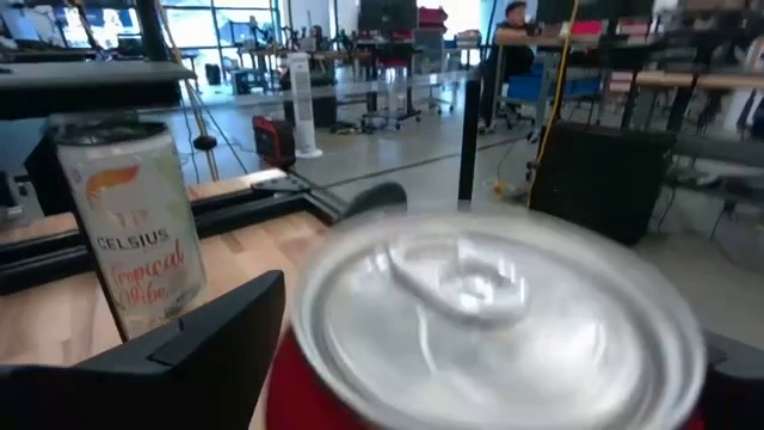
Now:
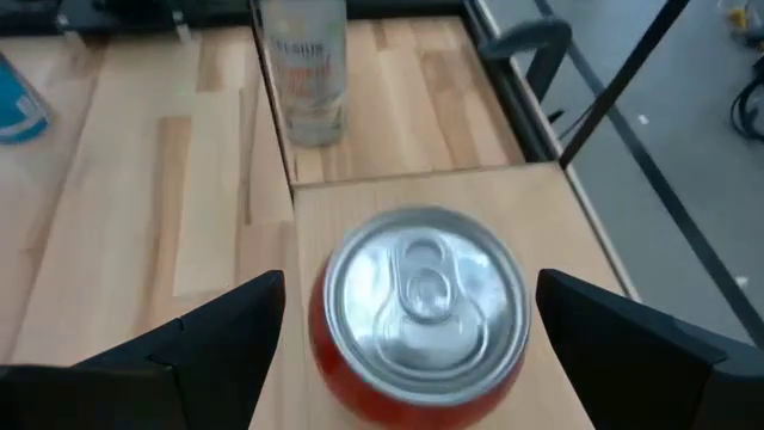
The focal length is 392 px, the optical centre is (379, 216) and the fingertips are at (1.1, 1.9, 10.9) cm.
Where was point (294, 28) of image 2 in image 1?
[127, 219]
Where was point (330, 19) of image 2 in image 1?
[171, 199]
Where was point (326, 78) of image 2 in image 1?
[179, 268]
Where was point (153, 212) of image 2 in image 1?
out of view
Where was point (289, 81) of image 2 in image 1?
[131, 286]
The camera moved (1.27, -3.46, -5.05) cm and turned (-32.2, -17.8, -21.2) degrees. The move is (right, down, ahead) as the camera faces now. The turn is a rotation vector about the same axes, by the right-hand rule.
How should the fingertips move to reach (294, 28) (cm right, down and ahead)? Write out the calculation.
Match in image 1: (127, 219)
Lens distortion: small
Without the rotation = (127, 219) rotated by (32.2, 17.8, 21.2) degrees = (298, -90)
Disparity in y = -90 − 28 = -118 px
Pixels from centre = -90 − 216 = -306 px
Depth = (focal length × move down − pixels from centre × move ahead) ÷ disparity = (392 × (-3.46) − (-306) × (-5.05)) ÷ (-118) = (-1356.32 − 1545.3) ÷ (-118) = -2901.62 ÷ (-118) = 24.6 cm
Right of the camera ≈ -5.4 cm
Down from the camera ≈ -12.0 cm
From the fingertips = (right, down, depth) − fingertips = (-5.4, -12.0, 24.6) − (1.1, 1.9, 10.9) = (-6.5, -13.9, 13.7) cm
If I closed now, would that point be between the fingertips? no
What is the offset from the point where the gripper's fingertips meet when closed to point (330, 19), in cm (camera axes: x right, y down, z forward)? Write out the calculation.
Match in image 1: (171, 199)
Lens distortion: small
Without the rotation = (171, 199) rotated by (32.2, 17.8, 21.2) degrees = (344, -104)
Disparity in y = -104 − 19 = -123 px
Pixels from centre = -104 − 216 = -320 px
Depth = (focal length × move down − pixels from centre × move ahead) ÷ disparity = (392 × (-3.46) − (-320) × (-5.05)) ÷ (-123) = (-1356.32 − 1616) ÷ (-123) = -2972.32 ÷ (-123) = 24.2 cm
Right of the camera ≈ -3.1 cm
Down from the camera ≈ -12.3 cm
From the fingertips = (right, down, depth) − fingertips = (-3.1, -12.3, 24.2) − (1.1, 1.9, 10.9) = (-4.2, -14.2, 13.3) cm
If I closed now, would that point be between the fingertips? no
